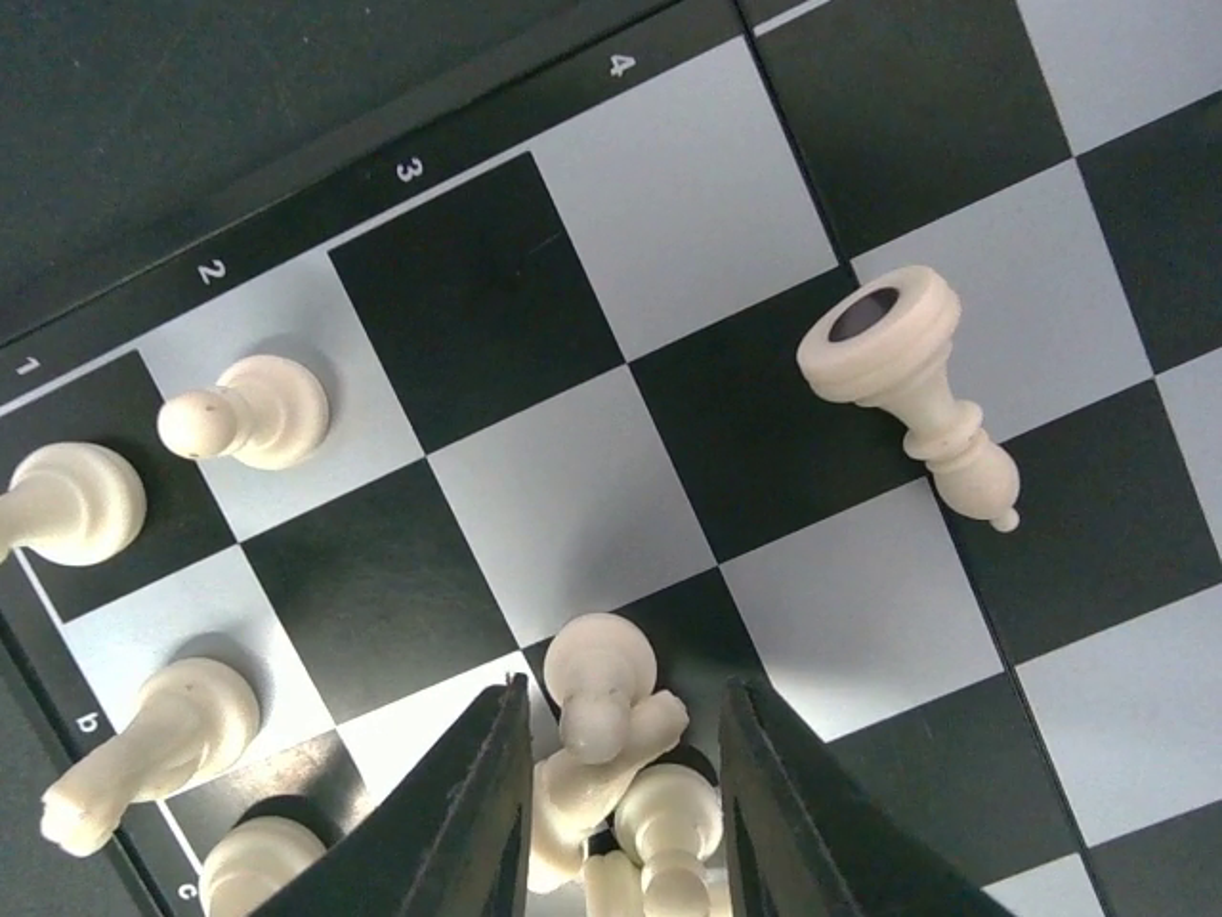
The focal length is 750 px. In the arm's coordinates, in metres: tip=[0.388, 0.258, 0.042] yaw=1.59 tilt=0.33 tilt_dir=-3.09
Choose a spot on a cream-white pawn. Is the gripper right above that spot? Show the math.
Cream-white pawn: at (264, 415)
Spot straight below the gripper: (624, 720)
Error right in the image ≈ -0.046 m
Error up in the image ≈ 0.039 m
Image right, in the arm's axes = (cos(yaw), sin(yaw)) = (cos(1.59), sin(1.59)) = (-0.019, 1.000)
Image up, in the arm's axes = (-sin(yaw), cos(yaw)) = (-1.000, -0.019)
Move = error right * image right + error up * image up = -0.046 * (-0.019, 1.000) + 0.039 * (-1.000, -0.019) = (-0.038, -0.047) m
Goal = tip + move = (0.388, 0.258) + (-0.038, -0.047) = (0.350, 0.211) m
Length of the move = sqrt((-0.038)^2 + (-0.047)^2) = 0.060 m
Lined up (within 0.02 m)? 0.060 >= 0.02, so no
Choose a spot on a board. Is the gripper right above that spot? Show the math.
Board: at (548, 304)
Spot straight below the gripper: (624, 720)
Error right in the image ≈ -0.011 m
Error up in the image ≈ 0.053 m
Image right, in the arm's axes = (cos(yaw), sin(yaw)) = (cos(1.59), sin(1.59)) = (-0.019, 1.000)
Image up, in the arm's axes = (-sin(yaw), cos(yaw)) = (-1.000, -0.019)
Move = error right * image right + error up * image up = -0.011 * (-0.019, 1.000) + 0.053 * (-1.000, -0.019) = (-0.053, -0.012) m
Goal = tip + move = (0.388, 0.258) + (-0.053, -0.012) = (0.335, 0.246) m
Length of the move = sqrt((-0.053)^2 + (-0.012)^2) = 0.054 m
Lined up (within 0.02 m)? 0.054 >= 0.02, so no
